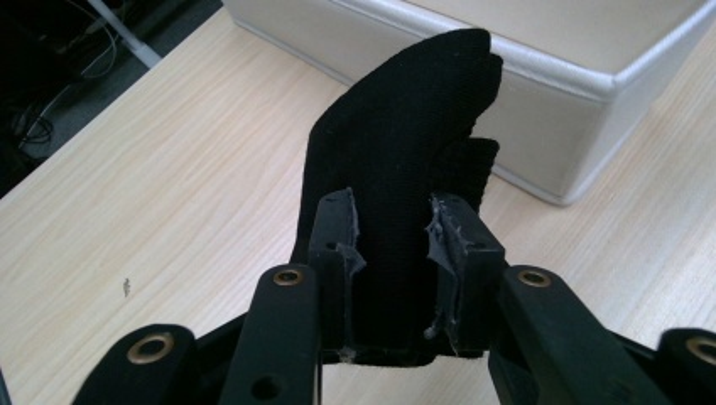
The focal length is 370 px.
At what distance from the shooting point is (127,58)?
1.70 meters

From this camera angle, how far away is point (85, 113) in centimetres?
159.0

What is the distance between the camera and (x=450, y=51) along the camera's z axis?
4.02 inches

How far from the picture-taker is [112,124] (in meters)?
0.40

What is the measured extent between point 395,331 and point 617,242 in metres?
0.19

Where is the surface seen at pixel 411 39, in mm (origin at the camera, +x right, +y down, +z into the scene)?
(30, -93, 208)

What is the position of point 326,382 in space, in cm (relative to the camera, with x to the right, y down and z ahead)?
(-1.9, 10.9, 22.2)

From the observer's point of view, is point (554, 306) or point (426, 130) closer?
point (554, 306)

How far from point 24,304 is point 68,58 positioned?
2.08m

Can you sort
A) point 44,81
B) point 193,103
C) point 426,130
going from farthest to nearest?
point 44,81, point 193,103, point 426,130

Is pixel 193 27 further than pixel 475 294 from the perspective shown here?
Yes

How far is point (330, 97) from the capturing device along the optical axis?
0.33m

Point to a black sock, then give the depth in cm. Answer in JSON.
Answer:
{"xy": [406, 127], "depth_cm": 10.1}

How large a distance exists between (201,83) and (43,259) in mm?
223

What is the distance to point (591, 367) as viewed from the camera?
0.05m

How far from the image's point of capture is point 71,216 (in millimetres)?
347

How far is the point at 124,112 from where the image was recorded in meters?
0.40

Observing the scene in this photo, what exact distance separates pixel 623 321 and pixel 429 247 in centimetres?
16.8
